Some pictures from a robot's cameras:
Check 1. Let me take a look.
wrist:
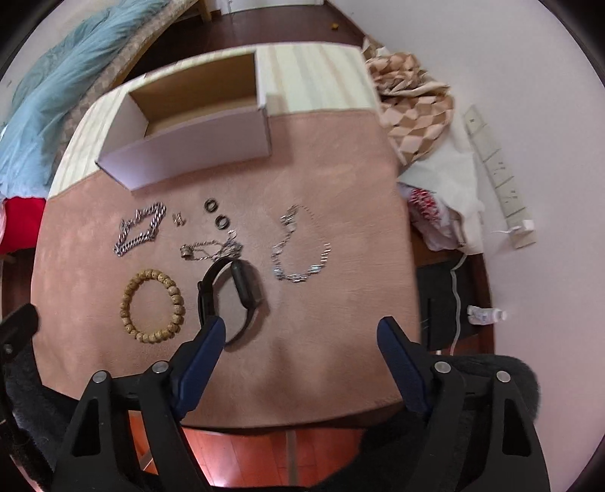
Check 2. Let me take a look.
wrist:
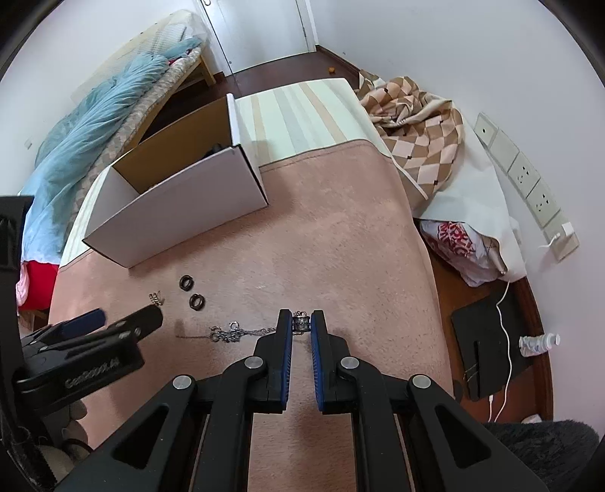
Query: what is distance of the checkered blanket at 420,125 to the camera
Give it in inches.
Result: 21.0 inches
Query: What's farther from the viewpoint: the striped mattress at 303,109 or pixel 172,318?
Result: the striped mattress at 303,109
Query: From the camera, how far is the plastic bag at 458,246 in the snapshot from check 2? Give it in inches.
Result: 17.0 inches
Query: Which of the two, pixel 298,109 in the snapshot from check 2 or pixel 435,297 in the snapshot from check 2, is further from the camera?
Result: pixel 298,109 in the snapshot from check 2
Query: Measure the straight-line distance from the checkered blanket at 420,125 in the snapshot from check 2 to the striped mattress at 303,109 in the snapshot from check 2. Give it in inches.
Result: 18.4 inches
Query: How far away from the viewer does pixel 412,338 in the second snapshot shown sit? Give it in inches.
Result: 5.3 inches
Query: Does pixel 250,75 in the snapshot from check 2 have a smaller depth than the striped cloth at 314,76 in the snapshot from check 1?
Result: no
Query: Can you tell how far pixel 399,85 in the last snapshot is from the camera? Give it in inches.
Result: 20.8 inches
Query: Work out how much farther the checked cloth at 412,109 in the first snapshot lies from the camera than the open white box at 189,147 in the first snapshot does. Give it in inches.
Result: 14.5 inches
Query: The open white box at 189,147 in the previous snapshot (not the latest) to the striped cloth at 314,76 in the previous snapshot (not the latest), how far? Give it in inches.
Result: 8.6 inches
